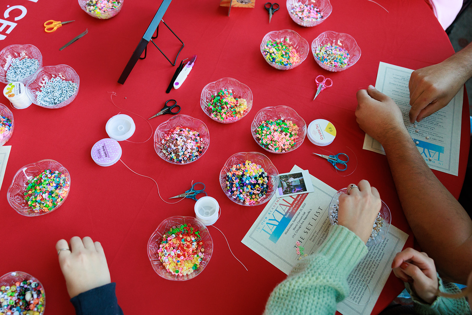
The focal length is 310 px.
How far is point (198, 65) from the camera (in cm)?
80.2
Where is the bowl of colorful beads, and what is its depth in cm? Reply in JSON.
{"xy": [180, 248], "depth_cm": 62.2}
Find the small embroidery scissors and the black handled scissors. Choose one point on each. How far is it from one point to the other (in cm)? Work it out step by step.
Small embroidery scissors: at (192, 192), depth: about 66.2 cm
Black handled scissors: at (168, 109), depth: about 73.6 cm
Gap across the image: about 20.3 cm
Depth gap = 73.6 - 66.2 = 7.4 cm
Total distance = sqrt(gap across the image^2 + depth gap^2) = sqrt(20.3^2 + 7.4^2) = 21.6 cm
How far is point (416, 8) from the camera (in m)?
0.887
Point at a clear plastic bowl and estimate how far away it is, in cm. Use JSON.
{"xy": [159, 239], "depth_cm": 63.5}
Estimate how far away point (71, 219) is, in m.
0.647
